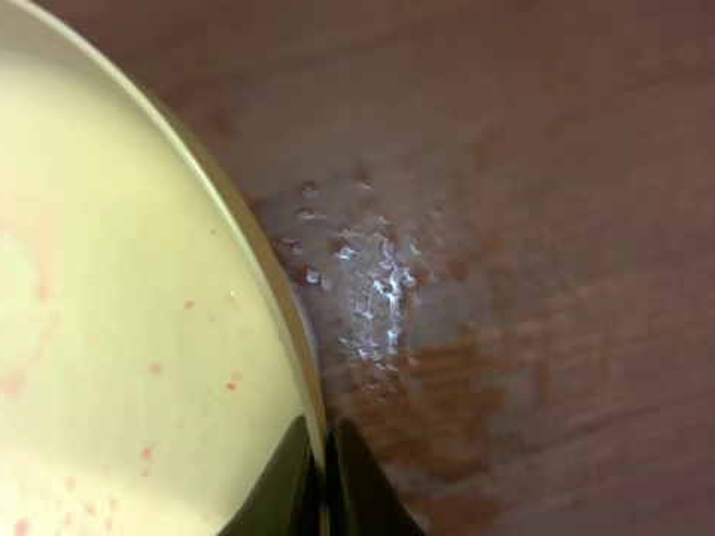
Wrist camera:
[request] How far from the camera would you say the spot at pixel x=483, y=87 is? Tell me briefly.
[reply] Measured from the camera, the spot at pixel x=483, y=87 is 317 mm away.
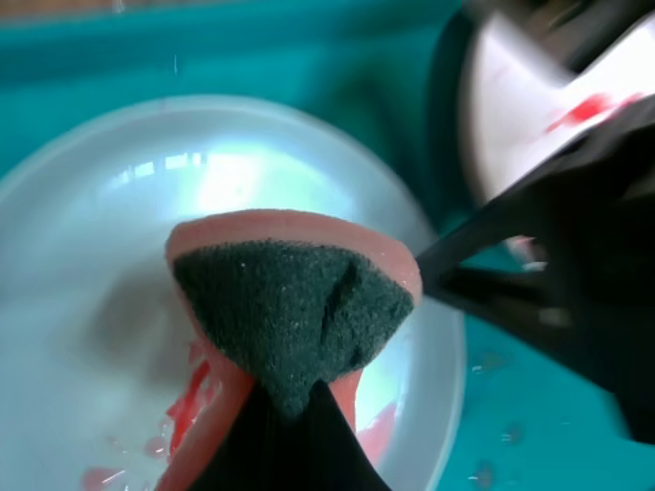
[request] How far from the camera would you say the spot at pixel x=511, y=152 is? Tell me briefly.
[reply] Measured from the camera, the spot at pixel x=511, y=152 is 208 mm away.
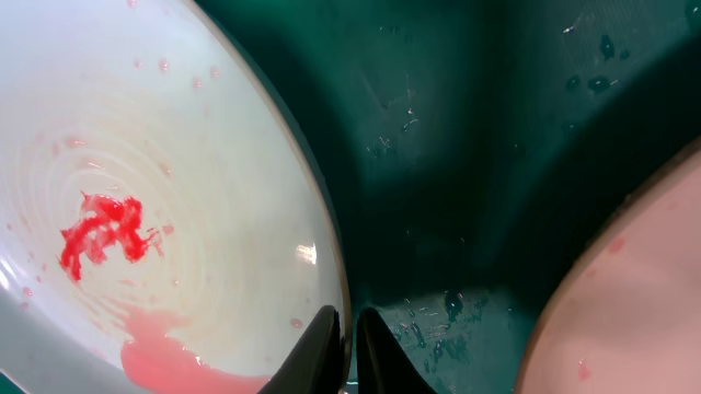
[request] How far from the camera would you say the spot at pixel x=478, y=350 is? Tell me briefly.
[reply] Measured from the camera, the spot at pixel x=478, y=350 is 101 mm away.
